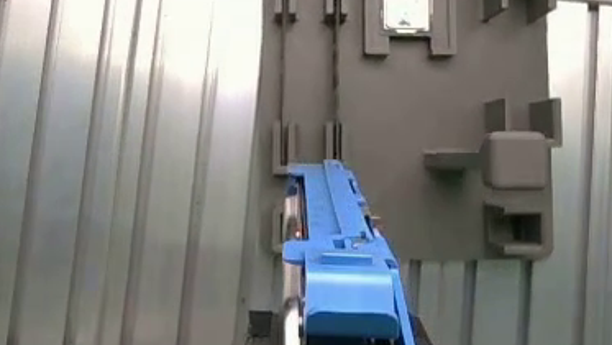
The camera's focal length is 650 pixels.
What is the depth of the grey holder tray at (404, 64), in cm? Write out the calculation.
Physical size: about 20.2 cm
Edges: (258, 109), (558, 109)
Size in the image = 558 - 258 = 300 px
Depth = focal length * physical size / size in the image = 650 * 20.2 / 300 = 43.8 cm
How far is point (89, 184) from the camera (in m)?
0.463
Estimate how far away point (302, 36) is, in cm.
46.6
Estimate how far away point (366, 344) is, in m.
0.120
